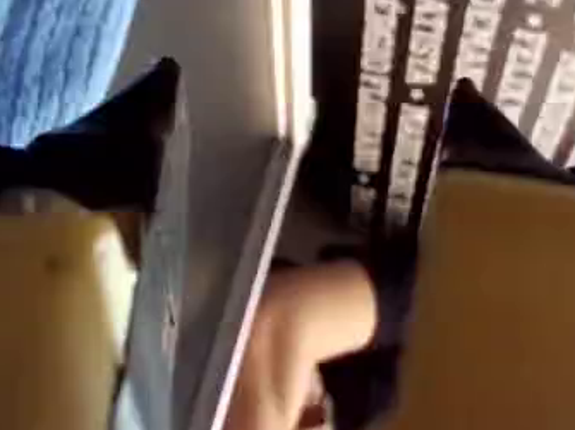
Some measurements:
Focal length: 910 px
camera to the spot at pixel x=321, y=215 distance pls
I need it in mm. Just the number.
1161
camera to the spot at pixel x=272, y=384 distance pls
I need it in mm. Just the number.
926
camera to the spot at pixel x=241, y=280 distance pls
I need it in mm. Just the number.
785
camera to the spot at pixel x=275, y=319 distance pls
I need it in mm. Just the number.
927
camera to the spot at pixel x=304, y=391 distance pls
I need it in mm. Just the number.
940
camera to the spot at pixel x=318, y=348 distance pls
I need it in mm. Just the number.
947
